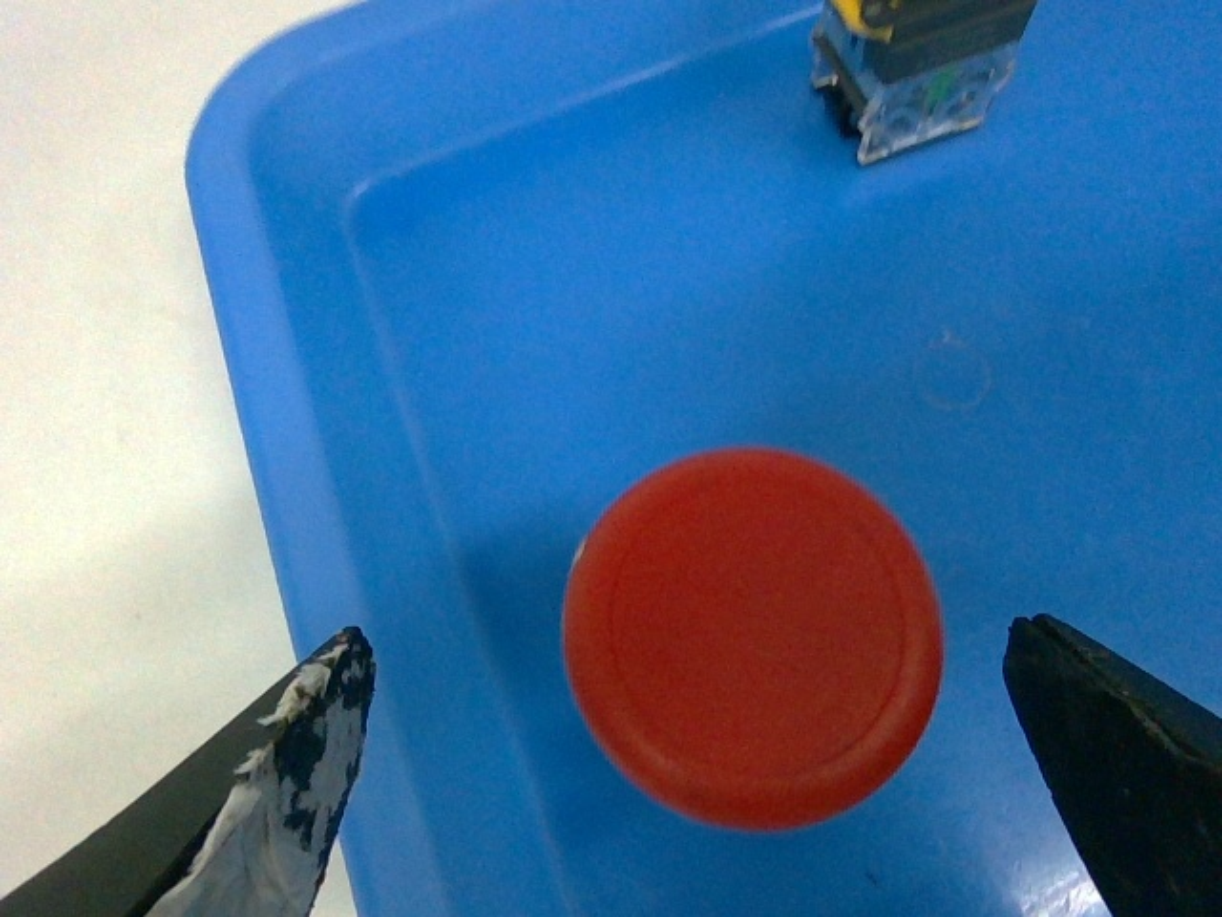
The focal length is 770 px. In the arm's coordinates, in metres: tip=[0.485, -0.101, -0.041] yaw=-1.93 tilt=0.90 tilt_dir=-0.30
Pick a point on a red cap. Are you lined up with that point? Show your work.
Red cap: pixel (751, 631)
Going straight down, the gripper lands at: (697, 643)
Offset right in the image ~ 0.005 m
Offset up in the image ~ -0.002 m
Image right, in the arm's axes = (cos(yaw), sin(yaw)) = (cos(-1.93), sin(-1.93)) = (-0.352, -0.936)
Image up, in the arm's axes = (-sin(yaw), cos(yaw)) = (0.936, -0.352)
Move = offset right * image right + offset up * image up = 0.005 * (-0.352, -0.936) + (-0.002) * (0.936, -0.352) = (-0.004, -0.004) m
Target = tip + move = (0.485, -0.101) + (-0.004, -0.004) = (0.481, -0.105) m
Length of the move = sqrt((-0.004)**2 + (-0.004)**2) = 0.006 m
Lined up (within 0.02 m)? 0.006 < 0.02, so yes
